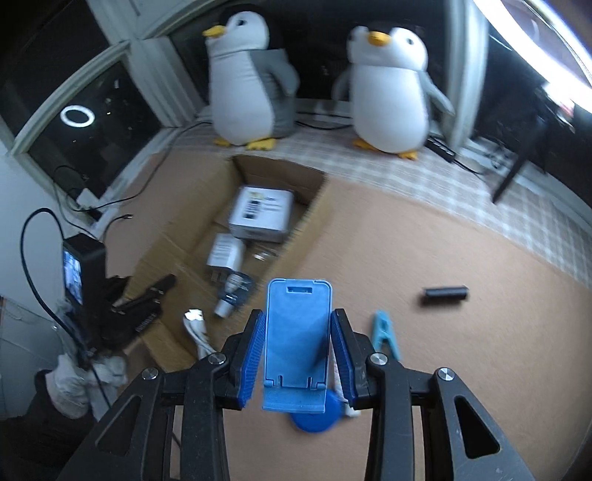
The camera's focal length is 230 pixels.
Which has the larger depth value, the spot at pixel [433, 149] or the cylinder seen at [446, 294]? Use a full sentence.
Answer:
Of the pair the spot at pixel [433, 149] and the cylinder seen at [446, 294], the one farther out is the spot at pixel [433, 149].
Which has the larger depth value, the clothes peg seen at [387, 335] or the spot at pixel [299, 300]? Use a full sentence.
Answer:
Of the pair the clothes peg seen at [387, 335] and the spot at pixel [299, 300], the one farther out is the clothes peg seen at [387, 335].
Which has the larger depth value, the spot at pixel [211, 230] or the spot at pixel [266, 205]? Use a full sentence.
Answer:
Of the pair the spot at pixel [211, 230] and the spot at pixel [266, 205], the one farther out is the spot at pixel [211, 230].
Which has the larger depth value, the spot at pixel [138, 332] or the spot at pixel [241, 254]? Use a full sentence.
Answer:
Of the pair the spot at pixel [138, 332] and the spot at pixel [241, 254], the one farther out is the spot at pixel [241, 254].
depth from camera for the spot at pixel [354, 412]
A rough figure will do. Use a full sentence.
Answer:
Measured from the camera, the spot at pixel [354, 412] is 0.17 m away.
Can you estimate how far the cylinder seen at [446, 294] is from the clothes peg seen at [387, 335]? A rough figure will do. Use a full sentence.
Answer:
The segment joining the clothes peg seen at [387, 335] and the cylinder seen at [446, 294] has a length of 0.08 m.
